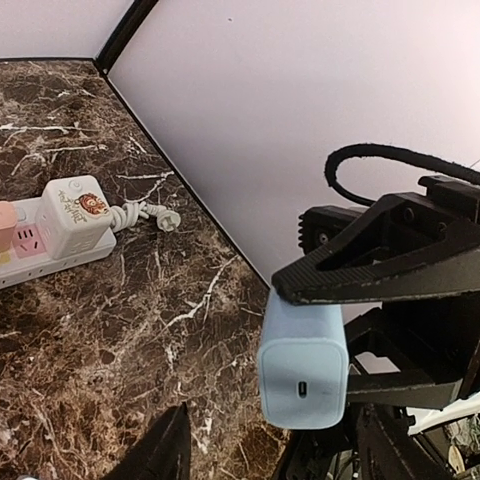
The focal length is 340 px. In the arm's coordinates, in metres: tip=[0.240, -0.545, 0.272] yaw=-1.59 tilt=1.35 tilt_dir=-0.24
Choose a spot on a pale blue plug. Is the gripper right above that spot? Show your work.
Pale blue plug: pixel (302, 364)
Going straight down, the gripper lands at: (68, 464)
Gap right in the picture ≈ -0.001 m
Gap up in the picture ≈ 0.016 m
Picture right, in the arm's axes = (cos(yaw), sin(yaw)) = (cos(-1.59), sin(-1.59)) = (-0.019, -1.000)
Picture up, in the arm's axes = (-sin(yaw), cos(yaw)) = (1.000, -0.019)
Move = gap right × picture right + gap up × picture up = -0.001 × (-0.019, -1.000) + 0.016 × (1.000, -0.019) = (0.016, 0.001) m
Goal = tip + move = (0.240, -0.545) + (0.016, 0.001) = (0.256, -0.544) m
Length of the move = √(0.016² + 0.001²) = 0.016 m
Lined up (within 0.02 m)? 0.016 < 0.02, so yes
